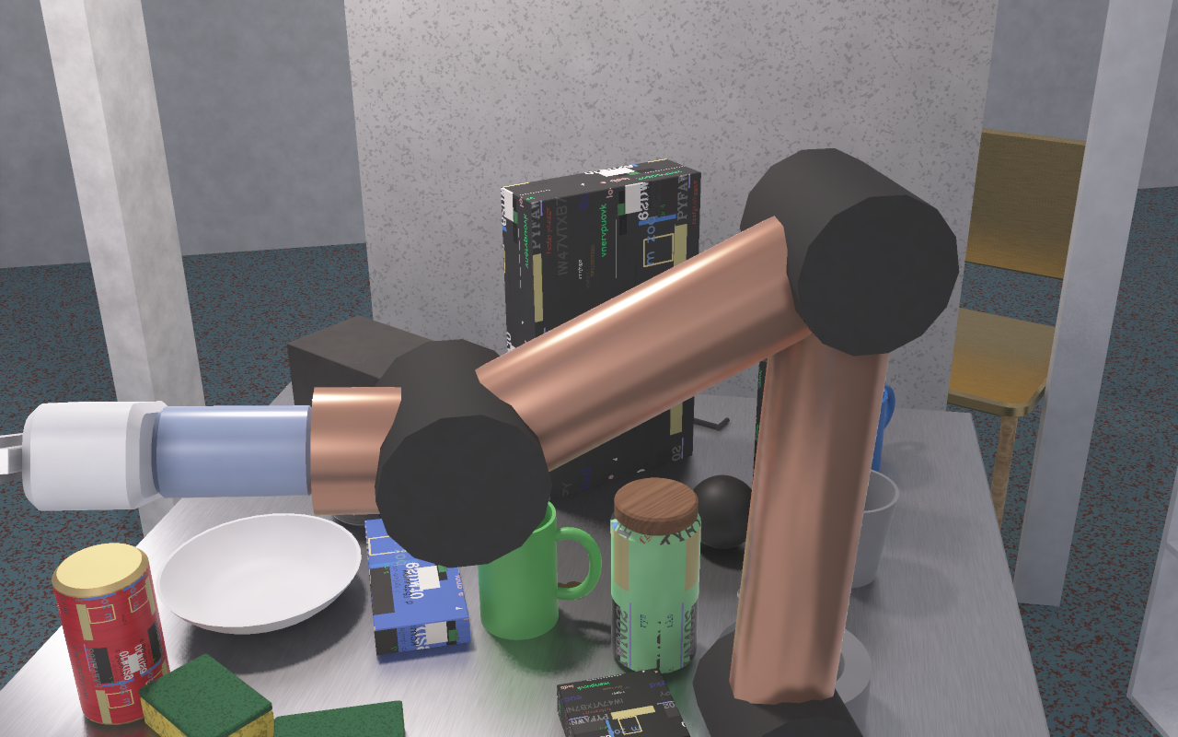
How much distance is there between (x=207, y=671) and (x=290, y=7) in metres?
3.560

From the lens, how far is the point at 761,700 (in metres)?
0.710

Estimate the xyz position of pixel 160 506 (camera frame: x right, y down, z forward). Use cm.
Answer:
(-88.0, 28.3, 246.1)

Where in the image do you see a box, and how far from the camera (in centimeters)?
[412, 598], 98.9 centimeters

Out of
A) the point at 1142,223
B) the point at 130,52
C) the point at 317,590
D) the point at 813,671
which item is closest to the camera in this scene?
the point at 813,671

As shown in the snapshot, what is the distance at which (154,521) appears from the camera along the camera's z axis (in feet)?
8.140

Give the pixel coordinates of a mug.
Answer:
(532,582)

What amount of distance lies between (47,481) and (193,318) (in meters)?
3.420

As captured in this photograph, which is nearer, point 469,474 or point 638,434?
point 469,474

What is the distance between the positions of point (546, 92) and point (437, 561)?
1069mm

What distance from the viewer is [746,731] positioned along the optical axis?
2.309 ft

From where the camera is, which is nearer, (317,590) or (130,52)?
(317,590)

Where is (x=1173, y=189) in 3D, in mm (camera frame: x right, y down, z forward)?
(2431, -744, 4981)

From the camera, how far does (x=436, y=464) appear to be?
1.837 feet

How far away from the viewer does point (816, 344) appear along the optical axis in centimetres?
61.4

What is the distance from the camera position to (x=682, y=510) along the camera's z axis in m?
0.885

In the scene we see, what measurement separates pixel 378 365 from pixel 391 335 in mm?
79

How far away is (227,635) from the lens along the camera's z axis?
0.988 m

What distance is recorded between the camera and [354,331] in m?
1.341
